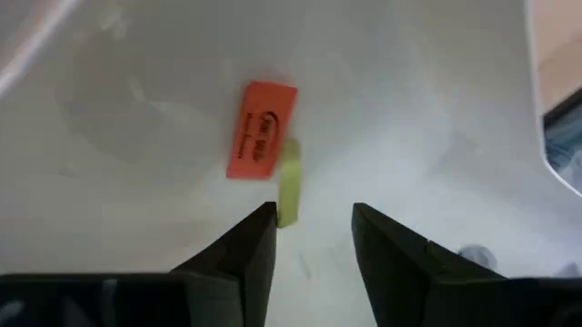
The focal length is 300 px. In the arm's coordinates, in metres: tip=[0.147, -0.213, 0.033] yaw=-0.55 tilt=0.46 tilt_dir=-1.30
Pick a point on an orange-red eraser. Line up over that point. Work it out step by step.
Orange-red eraser: at (262, 130)
Spot straight below the gripper: (285, 157)
Gap right in the picture ≈ -0.010 m
Gap up in the picture ≈ 0.017 m
Picture right, in the arm's axes = (cos(yaw), sin(yaw)) = (cos(-0.55), sin(-0.55)) = (0.853, -0.523)
Picture up, in the arm's axes = (-sin(yaw), cos(yaw)) = (0.523, 0.853)
Move = gap right × picture right + gap up × picture up = -0.010 × (0.853, -0.523) + 0.017 × (0.523, 0.853) = (0.000, 0.020) m
Target = tip + move = (0.147, -0.213) + (0.000, 0.020) = (0.147, -0.193) m
Length of the move = √(0.000² + 0.020²) = 0.02000 m
Lined up before moving (within 0.02 m)? 0.02000 ≥ 0.02, so no
